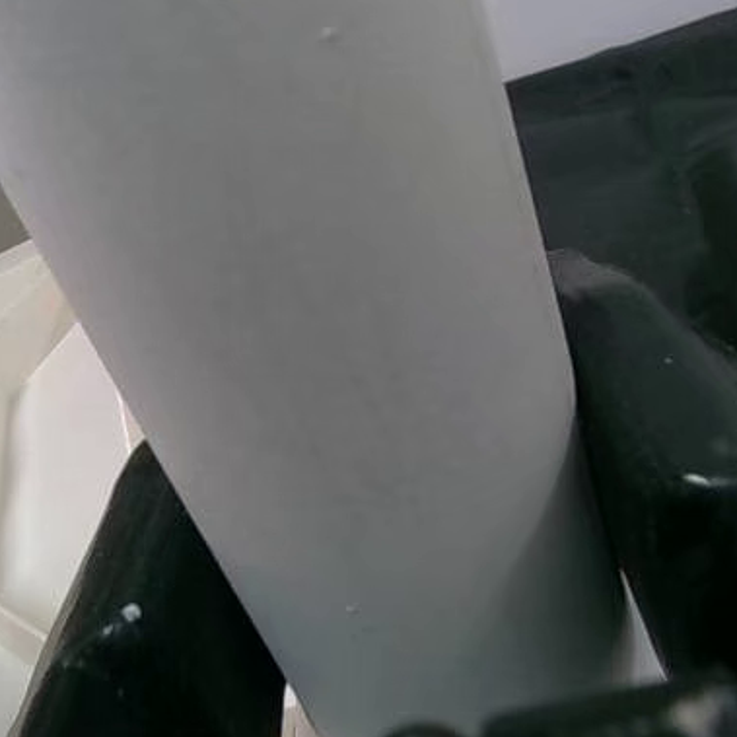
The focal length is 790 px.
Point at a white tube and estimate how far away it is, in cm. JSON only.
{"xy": [210, 55], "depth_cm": 5.2}
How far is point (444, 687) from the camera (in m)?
0.066
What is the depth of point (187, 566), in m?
0.063
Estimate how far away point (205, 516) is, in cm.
6.2
